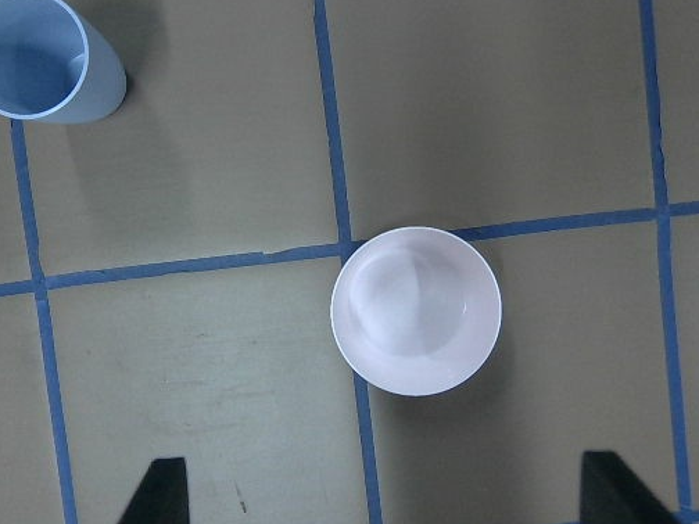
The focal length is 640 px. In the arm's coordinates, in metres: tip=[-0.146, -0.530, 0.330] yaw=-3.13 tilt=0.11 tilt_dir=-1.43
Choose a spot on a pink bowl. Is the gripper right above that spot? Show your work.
Pink bowl: pixel (416, 309)
Spot straight below the gripper: (356, 309)
Offset right in the picture ≈ 0.046 m
Offset up in the picture ≈ -0.002 m
Picture right, in the arm's axes = (cos(yaw), sin(yaw)) = (cos(-3.13), sin(-3.13)) = (-1.000, -0.012)
Picture up, in the arm's axes = (-sin(yaw), cos(yaw)) = (0.012, -1.000)
Move = offset right * picture right + offset up * picture up = 0.046 * (-1.000, -0.012) + (-0.002) * (0.012, -1.000) = (-0.046, 0.001) m
New position = tip + move = (-0.146, -0.530) + (-0.046, 0.001) = (-0.192, -0.529) m
Length of the move = sqrt((-0.046)^2 + 0.001^2) = 0.046 m
Lined up (within 0.02 m)? 0.046 >= 0.02, so no
